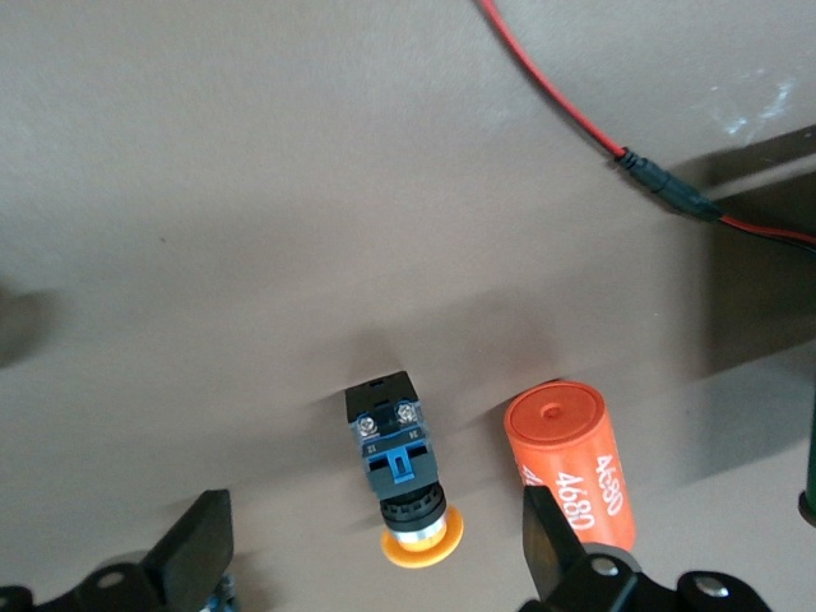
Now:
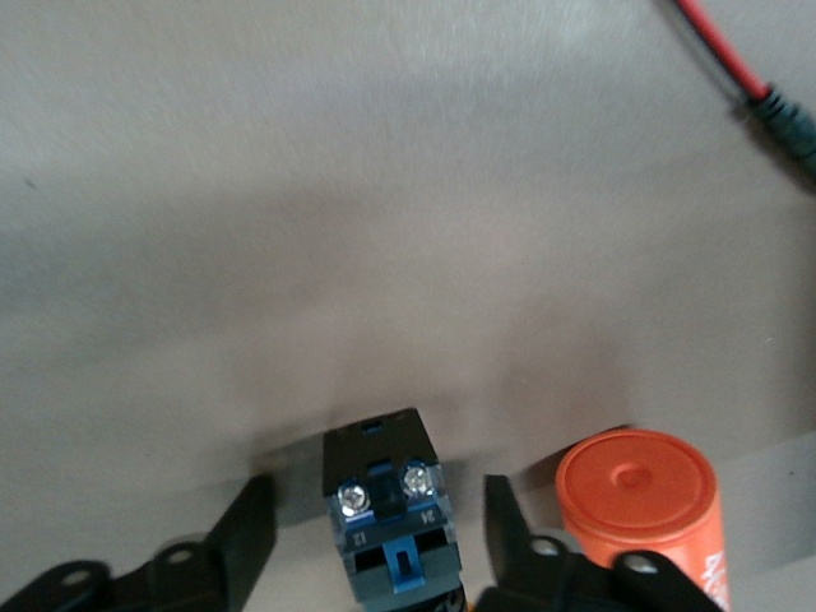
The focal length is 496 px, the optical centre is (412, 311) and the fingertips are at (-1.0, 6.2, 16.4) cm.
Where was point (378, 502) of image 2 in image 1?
[381, 425]
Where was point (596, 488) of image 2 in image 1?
[529, 420]
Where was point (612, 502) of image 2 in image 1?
[539, 427]
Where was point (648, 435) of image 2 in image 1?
[567, 384]
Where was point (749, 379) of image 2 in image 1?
[644, 343]
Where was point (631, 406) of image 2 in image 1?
[558, 365]
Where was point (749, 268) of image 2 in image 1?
[634, 265]
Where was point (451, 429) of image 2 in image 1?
[430, 384]
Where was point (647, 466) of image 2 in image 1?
[563, 403]
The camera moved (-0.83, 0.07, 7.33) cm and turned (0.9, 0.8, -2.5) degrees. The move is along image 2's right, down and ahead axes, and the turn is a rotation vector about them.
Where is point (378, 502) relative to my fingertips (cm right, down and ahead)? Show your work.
Same point in image 1: (381, 425)
Lens distortion: small
With the camera's turn undone = (381, 425) rotated by (-0.9, -0.8, 2.5) degrees = (369, 432)
Shift in y = 432 − 502 = -70 px
Pixels from centre = 432 − 311 = 121 px
Depth = (focal length × move down − pixels from centre × move ahead) / shift = (496 × 0.07 − 121 × 7.33) / (-70) = (34.72 − 886.93) / (-70) = -852.21 / (-70) = 12.2 cm
Right of the camera = (x − centre x) × depth / focal length = (378 − 412) × 12.2 / 496 = -0.8 cm
Down from the camera = (y − centre y) × depth / focal length = (502 − 311) × 12.2 / 496 = 4.7 cm
Offset = (right, down, depth) − fingertips = (-0.8, 4.7, 12.2) − (-1.0, 6.2, 16.4) = (0.2, -1.5, -4.2) cm
Would the fingertips close on that exact spot? no
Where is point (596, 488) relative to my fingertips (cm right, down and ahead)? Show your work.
Same point in image 1: (529, 420)
Lens distortion: small
With the camera's turn undone = (529, 420) rotated by (-0.9, -0.8, 2.5) degrees = (517, 433)
Shift in x = 517 − 596 = -79 px
Pixels from centre = 517 − 412 = 105 px
Depth = (focal length × move right − pixels from centre × move ahead) / shift = (496 × (-0.83) − 105 × 7.33) / (-79) = (-411.68 − 769.65) / (-79) = -1181.33 / (-79) = 15.0 cm
Right of the camera = (x − centre x) × depth / focal length = (596 − 412) × 15.0 / 496 = 5.6 cm
Down from the camera = (y − centre y) × depth / focal length = (488 − 311) × 15.0 / 496 = 5.4 cm
Offset = (right, down, depth) − fingertips = (5.6, 5.4, 15.0) − (-1.0, 6.2, 16.4) = (6.6, -0.8, -1.4) cm
Would the fingertips close on that exact spot? no
